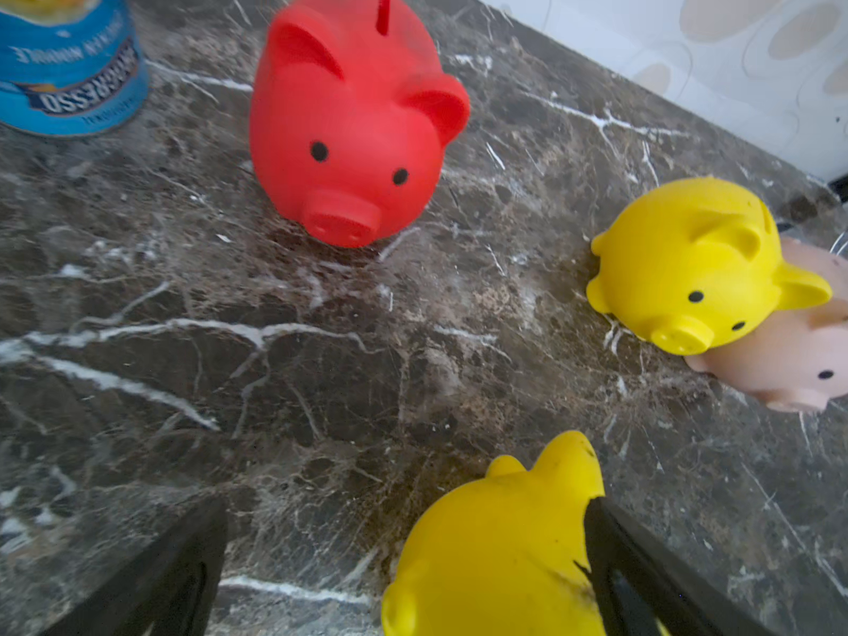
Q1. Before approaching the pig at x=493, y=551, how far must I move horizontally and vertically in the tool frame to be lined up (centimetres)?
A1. 3.1 to the right, 3.4 down

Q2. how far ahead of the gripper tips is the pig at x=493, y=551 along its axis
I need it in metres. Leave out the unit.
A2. 0.013

